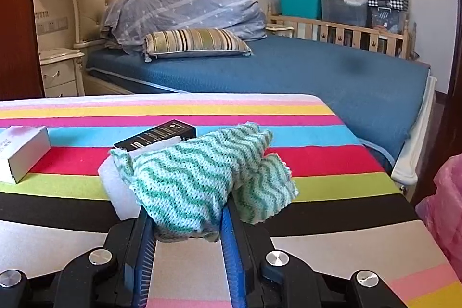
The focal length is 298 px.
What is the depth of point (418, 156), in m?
0.737
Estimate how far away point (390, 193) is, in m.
0.263
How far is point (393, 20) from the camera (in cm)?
242.1
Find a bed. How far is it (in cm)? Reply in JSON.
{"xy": [262, 71], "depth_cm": 124.3}
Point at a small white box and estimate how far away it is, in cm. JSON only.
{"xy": [11, 154], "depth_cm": 30.1}
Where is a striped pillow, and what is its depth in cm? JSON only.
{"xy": [196, 41], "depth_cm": 149.8}
